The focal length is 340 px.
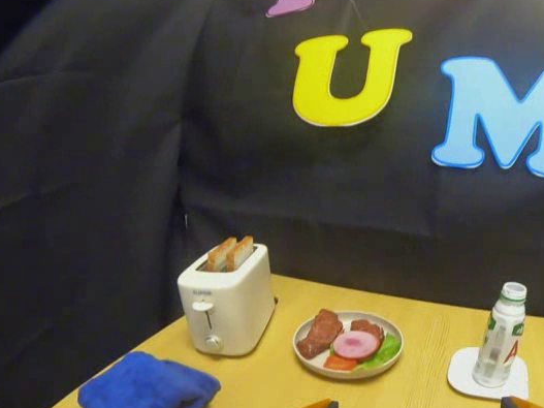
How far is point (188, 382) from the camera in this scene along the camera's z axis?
0.44m

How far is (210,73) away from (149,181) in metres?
0.41

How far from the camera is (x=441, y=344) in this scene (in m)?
0.53

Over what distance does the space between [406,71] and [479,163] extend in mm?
291

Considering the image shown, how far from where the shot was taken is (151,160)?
1.06m

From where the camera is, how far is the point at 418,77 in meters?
0.65

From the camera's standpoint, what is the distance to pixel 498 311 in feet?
1.22

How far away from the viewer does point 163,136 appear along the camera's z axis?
1.09 metres

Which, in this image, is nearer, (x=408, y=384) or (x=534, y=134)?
(x=408, y=384)

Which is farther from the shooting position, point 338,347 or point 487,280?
point 487,280

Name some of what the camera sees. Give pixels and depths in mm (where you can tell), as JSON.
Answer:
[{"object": "bottle", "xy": [501, 335], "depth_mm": 358}, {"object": "white coaster", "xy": [462, 377], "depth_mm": 409}, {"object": "white toaster", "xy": [225, 300], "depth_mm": 552}, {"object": "blue towel", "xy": [149, 399]}]

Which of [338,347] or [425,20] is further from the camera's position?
[425,20]

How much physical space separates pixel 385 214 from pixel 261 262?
0.30m

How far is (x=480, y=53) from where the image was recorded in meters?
0.56

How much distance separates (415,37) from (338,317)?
0.72 meters

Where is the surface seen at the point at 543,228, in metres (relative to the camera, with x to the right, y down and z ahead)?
(0.535, 0.036, 0.518)

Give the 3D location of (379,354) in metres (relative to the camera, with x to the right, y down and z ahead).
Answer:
(0.168, 0.294, 0.501)

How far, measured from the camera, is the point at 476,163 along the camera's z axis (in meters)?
0.59
